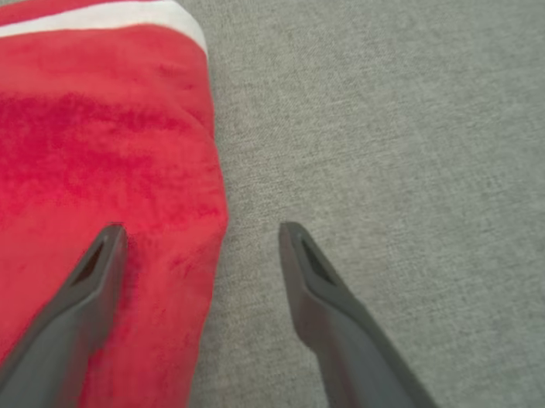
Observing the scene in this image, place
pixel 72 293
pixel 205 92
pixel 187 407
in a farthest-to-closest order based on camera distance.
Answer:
1. pixel 205 92
2. pixel 187 407
3. pixel 72 293

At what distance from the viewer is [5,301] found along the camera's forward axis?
10.1 cm

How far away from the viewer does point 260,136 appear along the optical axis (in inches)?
5.68

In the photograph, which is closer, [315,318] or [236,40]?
[315,318]

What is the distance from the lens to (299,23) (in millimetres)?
170

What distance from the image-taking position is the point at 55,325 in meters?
0.069

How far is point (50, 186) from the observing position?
11.8cm

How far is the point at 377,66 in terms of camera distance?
164 millimetres

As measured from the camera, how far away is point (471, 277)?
0.132 metres

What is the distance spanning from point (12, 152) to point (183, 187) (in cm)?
6.2

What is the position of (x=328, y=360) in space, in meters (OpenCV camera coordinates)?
(0.011, 0.032, 0.081)

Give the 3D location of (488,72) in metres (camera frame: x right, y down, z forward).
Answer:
(0.083, -0.052, 0.169)

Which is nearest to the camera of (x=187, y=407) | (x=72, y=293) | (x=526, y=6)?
(x=72, y=293)

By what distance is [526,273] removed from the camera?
0.444 feet

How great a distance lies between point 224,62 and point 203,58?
2.0 centimetres

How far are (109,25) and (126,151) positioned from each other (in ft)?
0.176

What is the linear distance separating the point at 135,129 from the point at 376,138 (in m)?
0.086

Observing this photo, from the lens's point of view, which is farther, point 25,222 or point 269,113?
point 269,113

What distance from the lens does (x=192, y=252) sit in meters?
0.114

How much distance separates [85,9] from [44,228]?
3.60 inches

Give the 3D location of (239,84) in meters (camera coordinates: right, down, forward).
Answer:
(-0.013, -0.048, 0.153)

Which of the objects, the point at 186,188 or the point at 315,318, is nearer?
the point at 315,318

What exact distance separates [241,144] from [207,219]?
1.39 inches
